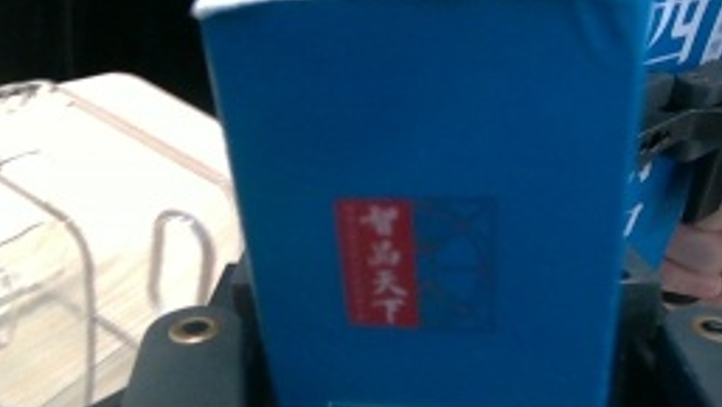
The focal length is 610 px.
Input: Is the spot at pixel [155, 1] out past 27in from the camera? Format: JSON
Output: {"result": true}
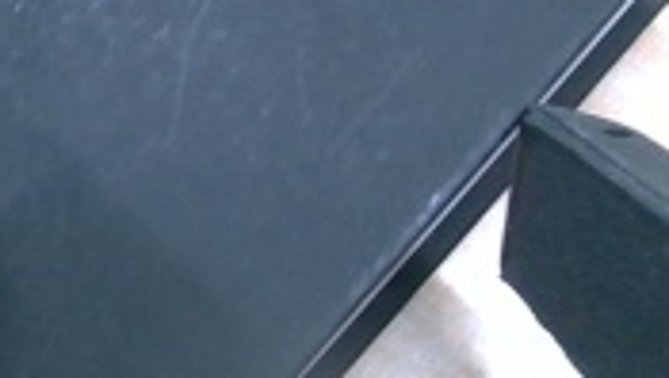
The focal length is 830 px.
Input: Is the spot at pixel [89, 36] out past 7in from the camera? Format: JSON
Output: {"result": false}
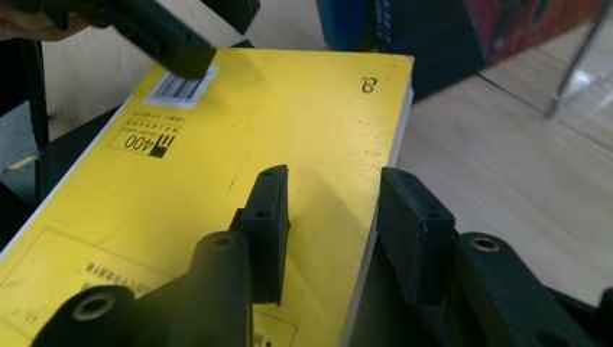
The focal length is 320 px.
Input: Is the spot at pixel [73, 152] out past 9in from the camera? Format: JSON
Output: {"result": false}
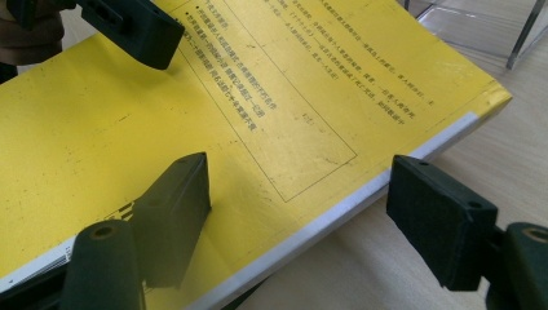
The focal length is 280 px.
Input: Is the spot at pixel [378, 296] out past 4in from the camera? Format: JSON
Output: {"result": true}
